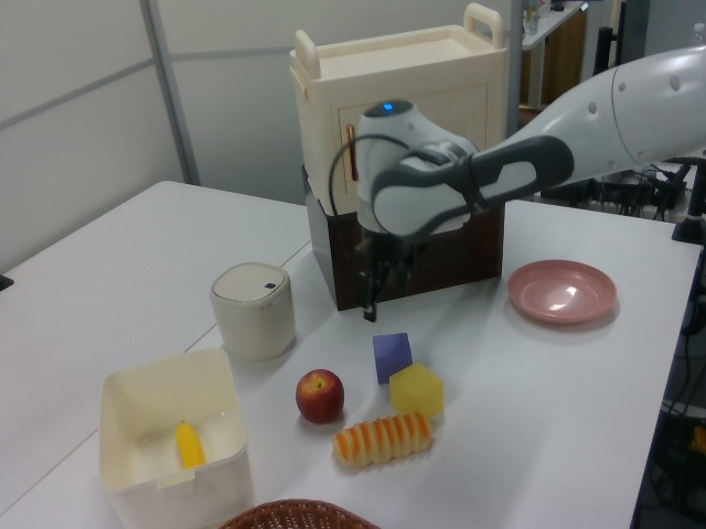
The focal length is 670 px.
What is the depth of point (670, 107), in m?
0.648
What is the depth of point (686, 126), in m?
0.650
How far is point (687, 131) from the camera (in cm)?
65.3
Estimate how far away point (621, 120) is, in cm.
67.8
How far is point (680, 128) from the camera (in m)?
0.653
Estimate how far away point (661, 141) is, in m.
0.670
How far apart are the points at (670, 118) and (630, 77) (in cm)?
5.9
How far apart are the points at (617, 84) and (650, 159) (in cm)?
8.5
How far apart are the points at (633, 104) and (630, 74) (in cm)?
3.4
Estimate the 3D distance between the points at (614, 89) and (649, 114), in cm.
4.5
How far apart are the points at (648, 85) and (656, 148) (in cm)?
6.4
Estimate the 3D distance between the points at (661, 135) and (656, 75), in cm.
5.8
